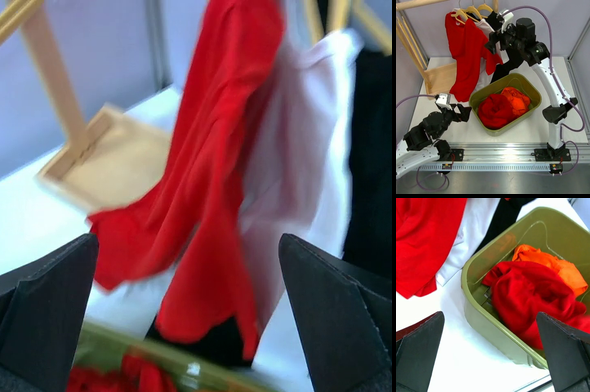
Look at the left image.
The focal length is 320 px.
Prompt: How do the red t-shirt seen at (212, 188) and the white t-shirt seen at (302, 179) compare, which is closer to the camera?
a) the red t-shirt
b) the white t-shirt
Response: a) the red t-shirt

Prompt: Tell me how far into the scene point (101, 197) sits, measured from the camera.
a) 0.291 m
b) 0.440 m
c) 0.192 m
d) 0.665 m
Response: d) 0.665 m

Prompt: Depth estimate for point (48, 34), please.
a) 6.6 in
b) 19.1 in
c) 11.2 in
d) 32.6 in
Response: b) 19.1 in

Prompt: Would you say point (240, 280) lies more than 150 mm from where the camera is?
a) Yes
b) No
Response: a) Yes

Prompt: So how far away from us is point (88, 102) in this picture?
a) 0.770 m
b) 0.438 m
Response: a) 0.770 m

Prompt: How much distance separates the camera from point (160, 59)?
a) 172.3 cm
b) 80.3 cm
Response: b) 80.3 cm

